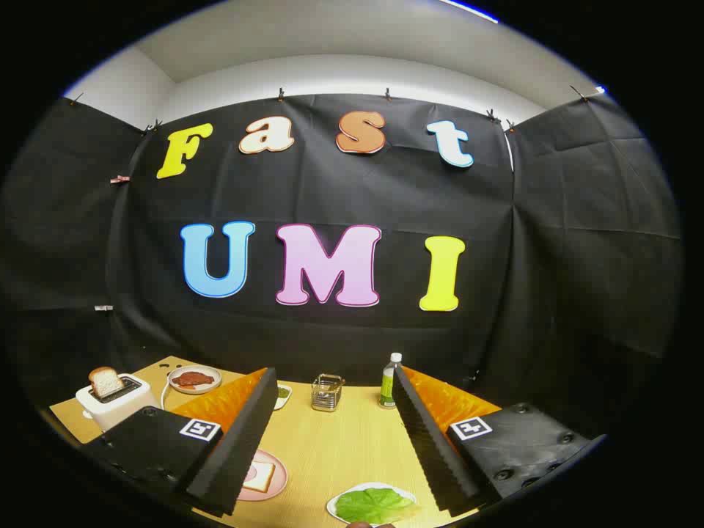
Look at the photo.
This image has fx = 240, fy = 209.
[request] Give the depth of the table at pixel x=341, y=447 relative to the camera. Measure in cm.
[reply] 38
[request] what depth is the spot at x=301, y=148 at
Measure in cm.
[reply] 81
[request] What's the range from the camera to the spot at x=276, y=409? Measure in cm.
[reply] 53
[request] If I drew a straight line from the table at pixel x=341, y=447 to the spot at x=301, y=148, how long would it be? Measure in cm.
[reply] 108
